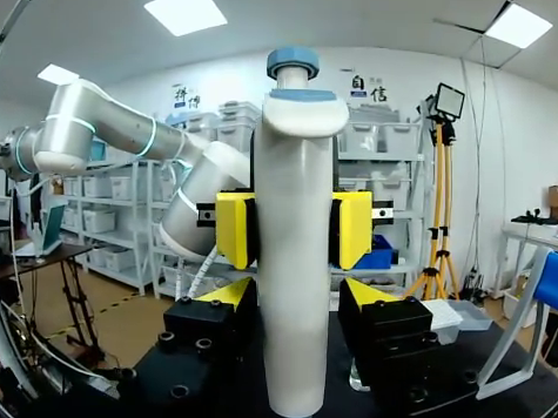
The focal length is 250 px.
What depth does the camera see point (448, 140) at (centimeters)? roughly 154.8 cm
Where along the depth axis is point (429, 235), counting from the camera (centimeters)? roughly 159.3 cm
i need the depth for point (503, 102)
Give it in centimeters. roughly 175.9 cm
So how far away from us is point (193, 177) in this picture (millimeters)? roughly 334 mm
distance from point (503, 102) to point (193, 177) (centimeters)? roughly 324.5 cm
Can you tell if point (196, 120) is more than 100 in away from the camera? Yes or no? no
